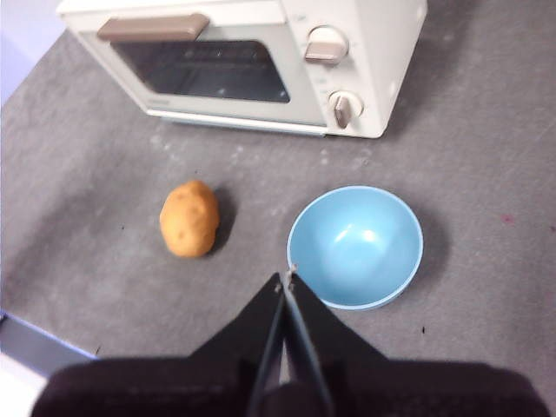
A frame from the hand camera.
What left/right and up/down correction puts the handle at pixel (x=168, y=28) dead ahead of the jaws?
4.2 in to the left, 3.7 in up
Am I, at my fingertips, closer than 20 in to the blue bowl at pixel (x=356, y=239)?
Yep
How much approach distance remains between the fingertips and the handle at pixel (x=168, y=28)?
Approximately 11.2 in
